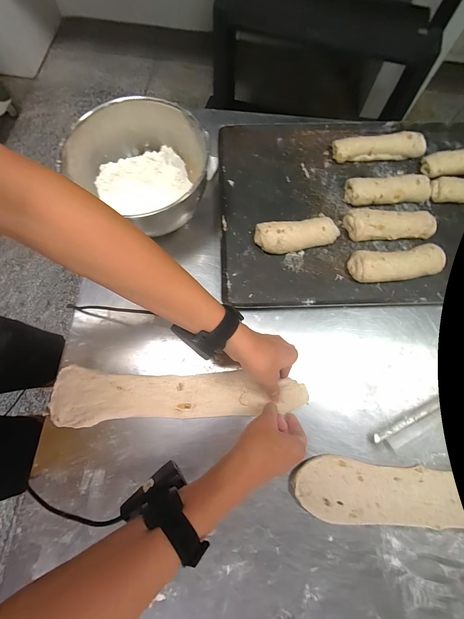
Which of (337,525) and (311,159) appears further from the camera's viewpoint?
(311,159)

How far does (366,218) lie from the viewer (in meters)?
0.483

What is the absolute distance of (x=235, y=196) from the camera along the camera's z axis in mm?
526

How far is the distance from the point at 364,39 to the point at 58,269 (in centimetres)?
153.2

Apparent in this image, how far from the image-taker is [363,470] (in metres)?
0.402

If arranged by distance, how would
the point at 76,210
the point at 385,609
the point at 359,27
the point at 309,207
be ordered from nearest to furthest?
the point at 76,210 < the point at 385,609 < the point at 309,207 < the point at 359,27

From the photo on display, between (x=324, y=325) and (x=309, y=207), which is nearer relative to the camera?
(x=324, y=325)

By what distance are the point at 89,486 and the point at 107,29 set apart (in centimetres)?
195.3

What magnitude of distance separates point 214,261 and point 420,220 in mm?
375

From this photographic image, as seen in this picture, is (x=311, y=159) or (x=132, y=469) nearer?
(x=132, y=469)

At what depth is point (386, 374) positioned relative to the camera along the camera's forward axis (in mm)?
454

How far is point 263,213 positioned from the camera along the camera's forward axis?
0.521m

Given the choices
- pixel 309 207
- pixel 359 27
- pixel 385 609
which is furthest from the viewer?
pixel 359 27

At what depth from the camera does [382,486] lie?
396 millimetres

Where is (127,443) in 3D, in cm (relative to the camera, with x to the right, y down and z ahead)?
(-15.5, 20.0, 40.8)

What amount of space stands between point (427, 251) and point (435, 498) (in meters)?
0.379

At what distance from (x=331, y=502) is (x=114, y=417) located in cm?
33.6

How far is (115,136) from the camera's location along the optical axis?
0.465 m

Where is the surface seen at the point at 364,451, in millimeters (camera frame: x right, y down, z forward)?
(199, 213, 412)

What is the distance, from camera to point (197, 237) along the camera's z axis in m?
0.507

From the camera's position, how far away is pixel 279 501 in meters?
0.393

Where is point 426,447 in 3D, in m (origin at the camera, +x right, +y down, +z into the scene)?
(0.294, 0.208, 0.415)

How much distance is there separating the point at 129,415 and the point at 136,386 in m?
0.042
